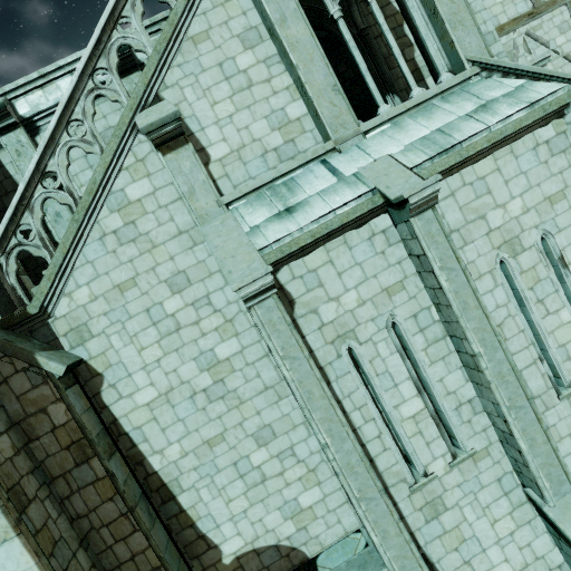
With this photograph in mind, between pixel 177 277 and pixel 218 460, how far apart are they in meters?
3.86

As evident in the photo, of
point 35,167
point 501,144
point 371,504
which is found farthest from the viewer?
point 501,144

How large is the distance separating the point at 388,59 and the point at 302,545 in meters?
12.6

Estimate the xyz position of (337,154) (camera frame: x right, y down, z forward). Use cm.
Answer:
(101, -257, 718)

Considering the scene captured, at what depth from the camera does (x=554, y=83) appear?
710 centimetres

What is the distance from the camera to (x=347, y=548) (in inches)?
302

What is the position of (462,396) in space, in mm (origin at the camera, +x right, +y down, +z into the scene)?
(3360, 2134, 6950)

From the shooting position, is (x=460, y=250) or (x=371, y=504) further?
(x=460, y=250)

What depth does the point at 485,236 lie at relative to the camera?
702 centimetres

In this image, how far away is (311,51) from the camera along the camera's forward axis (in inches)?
280

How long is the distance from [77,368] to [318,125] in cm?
688

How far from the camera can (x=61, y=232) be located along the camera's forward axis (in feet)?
29.1

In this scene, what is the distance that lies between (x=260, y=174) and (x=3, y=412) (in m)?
6.41

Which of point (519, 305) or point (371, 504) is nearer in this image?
point (371, 504)

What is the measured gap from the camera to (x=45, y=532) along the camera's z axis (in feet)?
17.8

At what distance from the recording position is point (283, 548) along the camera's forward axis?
7.43 metres

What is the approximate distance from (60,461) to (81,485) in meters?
0.59

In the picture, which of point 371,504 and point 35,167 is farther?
point 35,167

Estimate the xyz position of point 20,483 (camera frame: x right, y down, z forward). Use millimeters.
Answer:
(-4278, 3199, 5459)

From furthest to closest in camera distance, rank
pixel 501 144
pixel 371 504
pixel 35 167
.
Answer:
pixel 501 144 → pixel 35 167 → pixel 371 504

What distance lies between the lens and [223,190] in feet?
23.8

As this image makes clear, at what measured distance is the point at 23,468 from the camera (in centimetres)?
566

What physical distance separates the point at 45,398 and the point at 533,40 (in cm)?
1654
